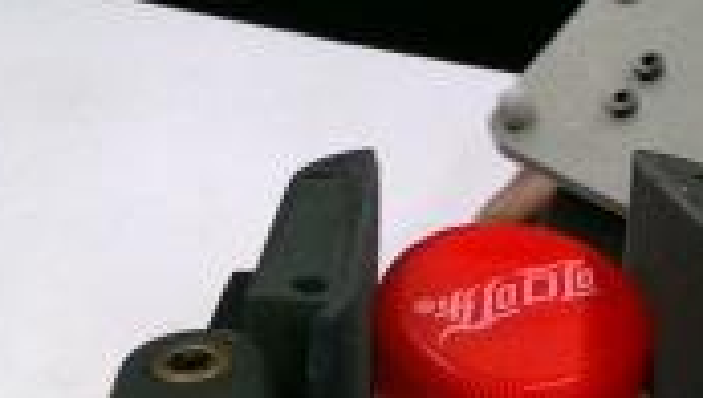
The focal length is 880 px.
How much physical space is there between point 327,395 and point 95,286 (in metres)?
0.317

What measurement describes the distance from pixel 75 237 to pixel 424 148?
0.180 metres

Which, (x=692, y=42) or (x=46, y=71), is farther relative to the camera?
(x=46, y=71)

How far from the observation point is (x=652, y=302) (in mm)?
104

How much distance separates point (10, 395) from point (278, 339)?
0.286 meters

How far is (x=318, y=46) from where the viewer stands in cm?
55.0

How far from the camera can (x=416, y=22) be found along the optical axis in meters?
0.912

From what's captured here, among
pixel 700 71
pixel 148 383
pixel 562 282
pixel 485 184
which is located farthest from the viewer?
pixel 485 184

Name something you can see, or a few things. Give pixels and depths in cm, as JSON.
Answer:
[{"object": "cap", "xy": [505, 330], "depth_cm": 9.6}]

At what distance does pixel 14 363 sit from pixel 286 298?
29.7 centimetres

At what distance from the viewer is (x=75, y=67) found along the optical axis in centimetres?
51.7

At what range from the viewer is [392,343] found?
9.7 centimetres

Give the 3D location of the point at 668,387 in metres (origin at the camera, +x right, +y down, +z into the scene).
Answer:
(0.036, 0.022, 0.097)

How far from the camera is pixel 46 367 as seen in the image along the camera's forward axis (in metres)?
0.345

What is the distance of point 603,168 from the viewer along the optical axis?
0.498ft

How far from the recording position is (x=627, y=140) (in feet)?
0.498

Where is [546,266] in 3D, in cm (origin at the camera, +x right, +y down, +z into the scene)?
(2.5, 0.8, 10.8)

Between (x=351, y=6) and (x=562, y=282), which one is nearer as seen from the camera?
(x=562, y=282)
